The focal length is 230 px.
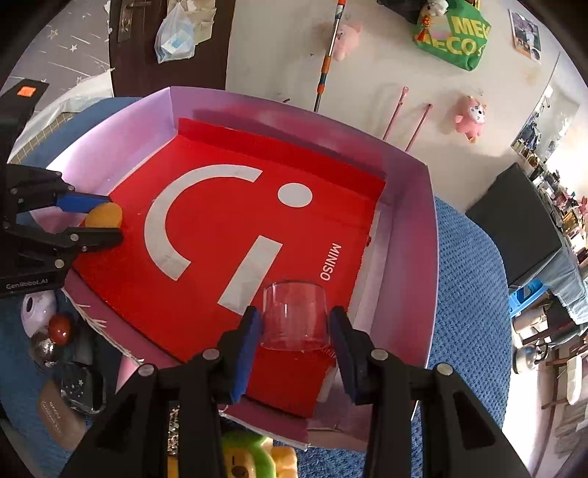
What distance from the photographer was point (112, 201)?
152mm

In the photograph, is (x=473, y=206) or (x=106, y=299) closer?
(x=106, y=299)

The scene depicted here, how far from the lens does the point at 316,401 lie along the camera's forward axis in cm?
12.1

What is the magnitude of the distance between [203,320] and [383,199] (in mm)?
197

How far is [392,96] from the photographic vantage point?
0.873 metres

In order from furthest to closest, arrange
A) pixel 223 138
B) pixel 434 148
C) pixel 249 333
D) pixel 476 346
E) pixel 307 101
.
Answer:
pixel 307 101
pixel 434 148
pixel 223 138
pixel 476 346
pixel 249 333

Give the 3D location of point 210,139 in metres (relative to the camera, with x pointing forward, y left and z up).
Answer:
(0.224, 0.098, 0.135)

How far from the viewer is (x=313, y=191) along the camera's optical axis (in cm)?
21.2

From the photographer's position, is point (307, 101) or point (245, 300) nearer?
point (245, 300)

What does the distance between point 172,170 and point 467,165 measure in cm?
142.8

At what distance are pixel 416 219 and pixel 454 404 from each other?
14.2cm

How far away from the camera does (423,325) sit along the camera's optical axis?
0.309 feet

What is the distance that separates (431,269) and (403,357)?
0.051 meters

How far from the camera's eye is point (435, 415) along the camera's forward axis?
0.047 metres

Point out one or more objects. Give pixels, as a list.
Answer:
- red ball (60,328)
- clear plastic cup (294,314)
- white round toy (36,312)

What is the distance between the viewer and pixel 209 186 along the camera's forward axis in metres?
0.199

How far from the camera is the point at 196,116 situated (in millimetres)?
218

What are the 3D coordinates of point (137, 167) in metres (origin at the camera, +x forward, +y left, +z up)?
(0.199, 0.181, 0.101)
